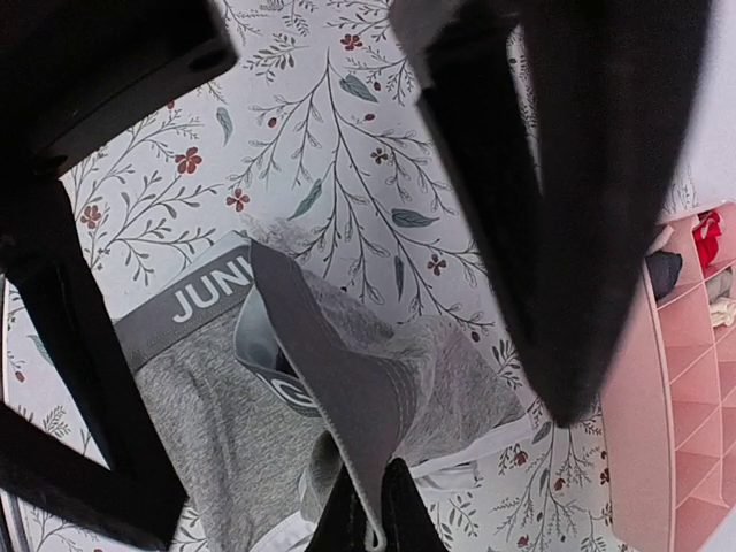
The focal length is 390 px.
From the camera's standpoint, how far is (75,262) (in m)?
0.07

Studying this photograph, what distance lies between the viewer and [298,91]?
265 millimetres

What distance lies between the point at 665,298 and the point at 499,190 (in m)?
0.31

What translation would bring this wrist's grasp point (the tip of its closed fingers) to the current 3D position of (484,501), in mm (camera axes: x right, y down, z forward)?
(83, 117, 154)

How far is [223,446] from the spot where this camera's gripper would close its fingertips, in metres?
0.16

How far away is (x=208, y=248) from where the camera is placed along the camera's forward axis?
0.759ft

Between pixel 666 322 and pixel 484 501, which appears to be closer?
pixel 484 501

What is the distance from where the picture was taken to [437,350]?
0.828 feet

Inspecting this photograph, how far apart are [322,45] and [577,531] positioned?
0.47 metres

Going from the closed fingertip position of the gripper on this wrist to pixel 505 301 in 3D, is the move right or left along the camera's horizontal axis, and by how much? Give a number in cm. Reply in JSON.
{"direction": "right", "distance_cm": 2.1}

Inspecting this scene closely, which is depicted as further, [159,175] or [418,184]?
[418,184]

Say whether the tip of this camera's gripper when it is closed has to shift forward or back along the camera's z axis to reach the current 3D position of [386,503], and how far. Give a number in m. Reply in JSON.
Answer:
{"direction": "back", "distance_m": 0.021}

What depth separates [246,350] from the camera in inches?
8.88

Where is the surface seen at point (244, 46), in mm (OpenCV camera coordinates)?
(-98, -177, 261)

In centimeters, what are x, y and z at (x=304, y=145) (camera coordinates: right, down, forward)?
(-4.6, -8.8, 25.9)

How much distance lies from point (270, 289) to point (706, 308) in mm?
358

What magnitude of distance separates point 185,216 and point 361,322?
5.22 inches

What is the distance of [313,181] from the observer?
0.26 meters

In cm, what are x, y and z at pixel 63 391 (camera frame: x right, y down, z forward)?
(-19.7, 7.6, 19.0)

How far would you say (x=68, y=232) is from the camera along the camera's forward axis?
0.07 metres

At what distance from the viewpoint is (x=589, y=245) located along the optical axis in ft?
0.11

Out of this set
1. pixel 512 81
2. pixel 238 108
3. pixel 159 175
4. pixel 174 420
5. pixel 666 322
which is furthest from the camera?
pixel 666 322

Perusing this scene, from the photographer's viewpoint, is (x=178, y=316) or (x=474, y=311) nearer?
(x=178, y=316)

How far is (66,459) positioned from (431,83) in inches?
3.50

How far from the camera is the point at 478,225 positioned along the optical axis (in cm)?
6.1

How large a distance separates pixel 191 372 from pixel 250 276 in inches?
2.74

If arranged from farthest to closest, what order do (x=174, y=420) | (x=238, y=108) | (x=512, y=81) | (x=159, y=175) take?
(x=238, y=108), (x=159, y=175), (x=174, y=420), (x=512, y=81)
